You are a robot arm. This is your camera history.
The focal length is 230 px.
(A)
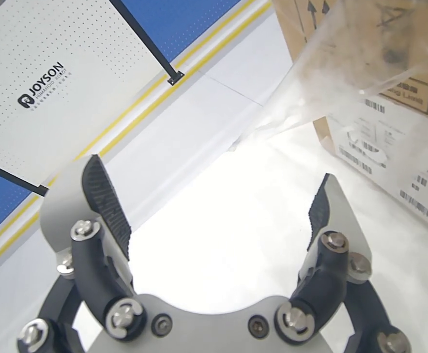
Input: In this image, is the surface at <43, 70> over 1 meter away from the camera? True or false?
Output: True.
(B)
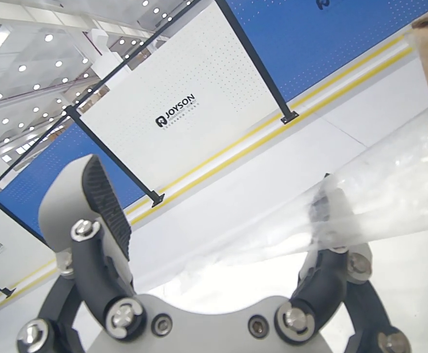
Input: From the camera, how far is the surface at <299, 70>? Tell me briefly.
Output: The surface at <299, 70> sits about 1.79 meters away.
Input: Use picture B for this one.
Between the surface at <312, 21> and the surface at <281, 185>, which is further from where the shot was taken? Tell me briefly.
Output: The surface at <312, 21> sits farther back.
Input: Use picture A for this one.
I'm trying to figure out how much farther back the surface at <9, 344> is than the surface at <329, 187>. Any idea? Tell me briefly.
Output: That's about 1.09 meters.
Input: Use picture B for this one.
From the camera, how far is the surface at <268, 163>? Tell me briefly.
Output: Maybe 1.61 meters.
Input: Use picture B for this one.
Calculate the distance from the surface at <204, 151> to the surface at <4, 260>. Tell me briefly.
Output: It's about 2.45 meters.
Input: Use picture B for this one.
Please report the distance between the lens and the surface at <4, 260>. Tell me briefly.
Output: Somewhere near 2.33 meters.
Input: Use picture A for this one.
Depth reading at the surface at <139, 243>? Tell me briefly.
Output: 0.29 meters or so.
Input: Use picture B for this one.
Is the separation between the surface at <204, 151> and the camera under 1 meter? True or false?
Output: False.
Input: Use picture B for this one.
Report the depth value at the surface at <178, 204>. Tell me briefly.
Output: 1.95 meters or so.
